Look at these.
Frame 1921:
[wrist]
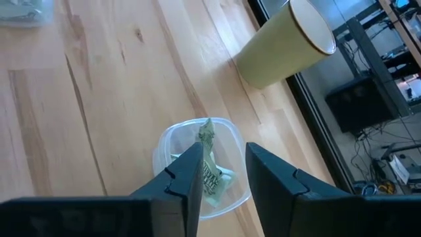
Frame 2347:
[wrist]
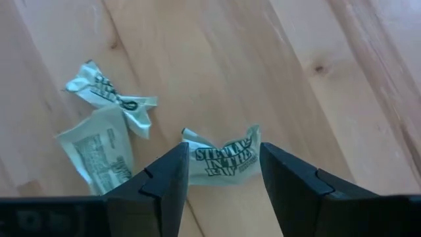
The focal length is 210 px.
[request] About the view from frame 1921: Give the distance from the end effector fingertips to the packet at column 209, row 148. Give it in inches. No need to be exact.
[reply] 4
